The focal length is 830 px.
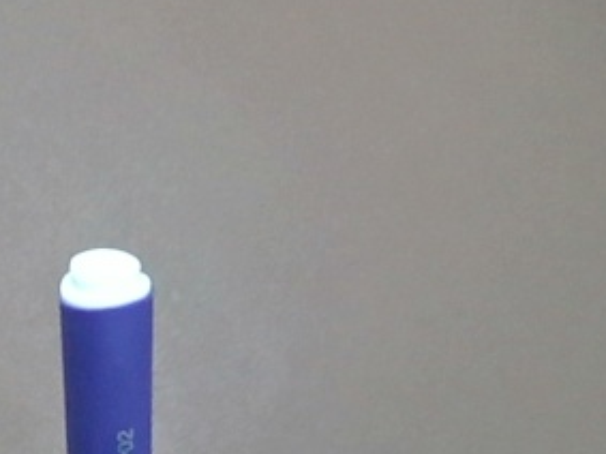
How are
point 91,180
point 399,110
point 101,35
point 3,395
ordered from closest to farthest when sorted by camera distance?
point 3,395
point 91,180
point 101,35
point 399,110

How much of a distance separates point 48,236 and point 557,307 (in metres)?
0.218

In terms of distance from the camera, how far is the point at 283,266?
0.349 m

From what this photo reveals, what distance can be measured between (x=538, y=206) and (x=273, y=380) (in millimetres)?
154

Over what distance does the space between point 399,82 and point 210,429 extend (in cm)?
19.3

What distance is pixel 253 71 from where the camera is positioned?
1.277 ft

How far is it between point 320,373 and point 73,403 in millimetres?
205

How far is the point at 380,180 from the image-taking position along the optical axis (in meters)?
0.382

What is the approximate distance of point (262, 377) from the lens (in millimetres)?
326

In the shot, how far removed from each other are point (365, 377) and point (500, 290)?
7.6 cm

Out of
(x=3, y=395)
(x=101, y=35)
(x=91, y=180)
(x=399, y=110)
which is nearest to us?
(x=3, y=395)

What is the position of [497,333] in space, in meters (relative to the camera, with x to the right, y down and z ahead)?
(0.079, 0.044, 0.364)

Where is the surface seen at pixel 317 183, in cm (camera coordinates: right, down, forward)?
(0.5, -1.9, 37.2)

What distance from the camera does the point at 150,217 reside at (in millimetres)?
342

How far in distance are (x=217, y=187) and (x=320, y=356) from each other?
0.084 m

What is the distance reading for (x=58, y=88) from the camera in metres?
0.356

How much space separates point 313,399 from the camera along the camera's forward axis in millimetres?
328

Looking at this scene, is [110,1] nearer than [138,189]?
No

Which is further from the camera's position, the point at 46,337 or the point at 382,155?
the point at 382,155

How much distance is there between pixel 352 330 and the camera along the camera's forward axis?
1.132ft

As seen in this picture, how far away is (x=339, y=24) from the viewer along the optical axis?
1.364 ft

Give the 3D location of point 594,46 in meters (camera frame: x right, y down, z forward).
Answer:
(0.147, -0.093, 0.455)
